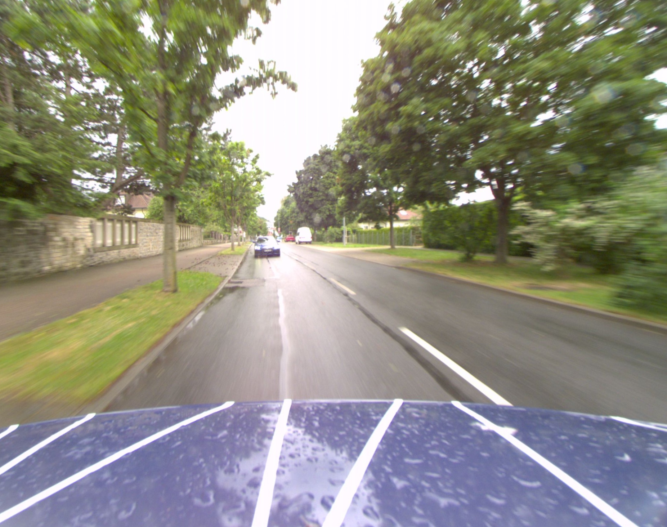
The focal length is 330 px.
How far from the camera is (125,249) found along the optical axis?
580 inches

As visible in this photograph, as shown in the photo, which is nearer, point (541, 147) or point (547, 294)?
point (547, 294)

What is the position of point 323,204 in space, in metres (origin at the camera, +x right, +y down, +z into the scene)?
(-1.72, -8.33, 46.03)

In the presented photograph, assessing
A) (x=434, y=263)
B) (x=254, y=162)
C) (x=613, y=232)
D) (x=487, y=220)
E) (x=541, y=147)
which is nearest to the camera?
(x=613, y=232)

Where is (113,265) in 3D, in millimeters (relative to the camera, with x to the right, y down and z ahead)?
(-9999, 107, 13557)

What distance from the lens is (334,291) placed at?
9400 mm

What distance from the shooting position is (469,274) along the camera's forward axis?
11832 mm

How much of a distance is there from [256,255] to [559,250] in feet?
57.4

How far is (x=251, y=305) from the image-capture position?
25.3ft

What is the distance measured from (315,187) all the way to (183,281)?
36676mm

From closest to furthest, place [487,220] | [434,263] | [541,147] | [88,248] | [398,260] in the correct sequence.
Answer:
[541,147] < [88,248] < [487,220] < [434,263] < [398,260]

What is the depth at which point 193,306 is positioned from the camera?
736 cm

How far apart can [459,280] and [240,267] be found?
10224mm

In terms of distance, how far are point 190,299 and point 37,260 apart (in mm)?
5267

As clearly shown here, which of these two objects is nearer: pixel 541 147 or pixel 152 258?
pixel 541 147

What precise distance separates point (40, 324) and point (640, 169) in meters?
13.8

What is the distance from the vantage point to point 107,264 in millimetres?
13168

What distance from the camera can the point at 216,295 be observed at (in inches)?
349

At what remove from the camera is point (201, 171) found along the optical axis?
24.6ft

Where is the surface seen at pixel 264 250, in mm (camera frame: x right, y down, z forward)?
(-4941, -922, 22273)

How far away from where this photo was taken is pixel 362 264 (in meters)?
16.9

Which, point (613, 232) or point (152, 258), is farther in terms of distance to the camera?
point (152, 258)

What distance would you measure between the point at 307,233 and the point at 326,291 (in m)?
38.7
